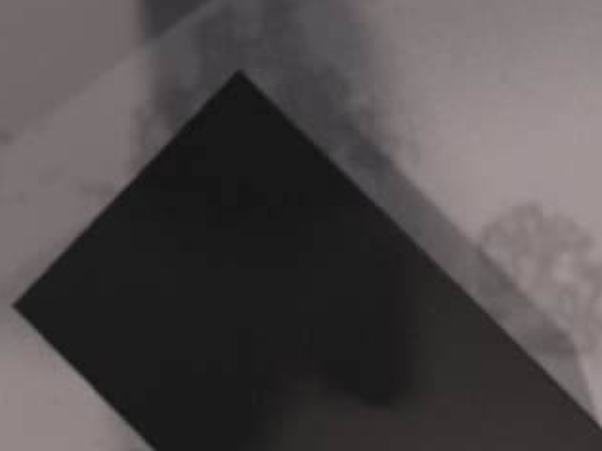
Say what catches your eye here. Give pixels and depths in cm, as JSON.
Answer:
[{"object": "box", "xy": [337, 396], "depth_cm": 18.1}]

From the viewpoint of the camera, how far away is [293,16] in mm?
230

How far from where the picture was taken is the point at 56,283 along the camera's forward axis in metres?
0.185

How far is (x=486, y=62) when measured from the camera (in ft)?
0.744

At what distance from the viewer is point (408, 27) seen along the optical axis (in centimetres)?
22.8
